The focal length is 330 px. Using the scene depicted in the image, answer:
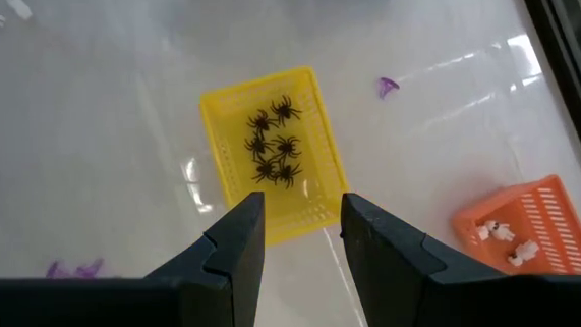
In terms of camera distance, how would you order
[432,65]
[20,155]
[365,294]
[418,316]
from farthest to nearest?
[432,65] → [20,155] → [365,294] → [418,316]

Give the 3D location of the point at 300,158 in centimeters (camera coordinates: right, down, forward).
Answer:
(1.1, -0.6, 36.5)

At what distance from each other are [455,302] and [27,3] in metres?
0.45

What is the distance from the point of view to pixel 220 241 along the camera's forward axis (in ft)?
0.23

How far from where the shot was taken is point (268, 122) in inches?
14.17

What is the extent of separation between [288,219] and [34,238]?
0.26m

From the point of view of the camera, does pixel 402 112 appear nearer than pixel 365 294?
No

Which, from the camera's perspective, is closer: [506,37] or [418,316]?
[418,316]

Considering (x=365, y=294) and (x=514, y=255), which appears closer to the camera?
(x=365, y=294)

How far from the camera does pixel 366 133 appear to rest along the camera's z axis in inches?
15.04

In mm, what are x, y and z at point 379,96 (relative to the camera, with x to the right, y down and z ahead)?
(102, -78, 385)

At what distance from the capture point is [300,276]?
0.37m

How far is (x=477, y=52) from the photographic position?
40.5cm

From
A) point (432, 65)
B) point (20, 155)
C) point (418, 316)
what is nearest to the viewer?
point (418, 316)

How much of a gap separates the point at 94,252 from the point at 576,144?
0.58 m

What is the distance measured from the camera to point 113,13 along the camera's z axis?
0.34m

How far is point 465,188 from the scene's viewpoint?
1.311 feet

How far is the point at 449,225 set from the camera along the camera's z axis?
396mm

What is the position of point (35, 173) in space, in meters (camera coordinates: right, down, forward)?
(-0.263, 0.011, 0.329)

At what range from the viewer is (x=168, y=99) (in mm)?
350

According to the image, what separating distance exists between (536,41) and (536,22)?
23 mm

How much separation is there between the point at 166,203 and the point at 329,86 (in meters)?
0.22

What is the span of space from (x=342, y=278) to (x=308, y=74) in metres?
0.23
